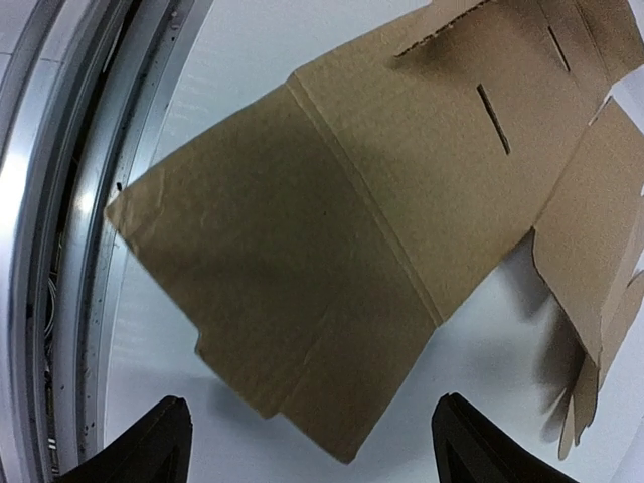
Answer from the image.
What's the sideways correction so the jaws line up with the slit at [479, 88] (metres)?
The side-to-side move that centers the gripper on the slit at [479, 88] is 0.067 m right.
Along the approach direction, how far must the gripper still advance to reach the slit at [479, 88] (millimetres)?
In the pointing direction, the distance still to close between the jaws and the slit at [479, 88] is 72 mm.
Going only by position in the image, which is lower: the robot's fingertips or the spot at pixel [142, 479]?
The spot at pixel [142, 479] is lower in the image.
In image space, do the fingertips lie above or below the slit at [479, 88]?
In the photo, the fingertips are below the slit at [479, 88].
